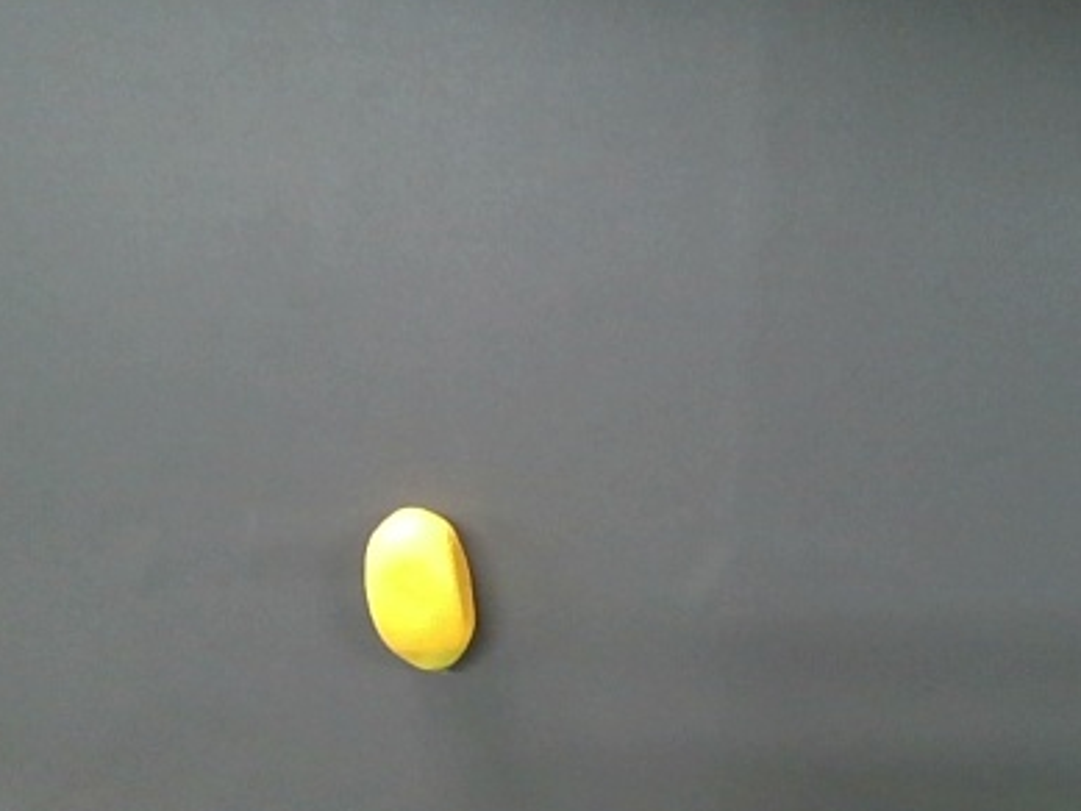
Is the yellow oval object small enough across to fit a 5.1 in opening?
Yes
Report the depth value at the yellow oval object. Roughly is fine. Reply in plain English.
Approximately 21 in.
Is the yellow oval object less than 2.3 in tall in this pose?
Yes
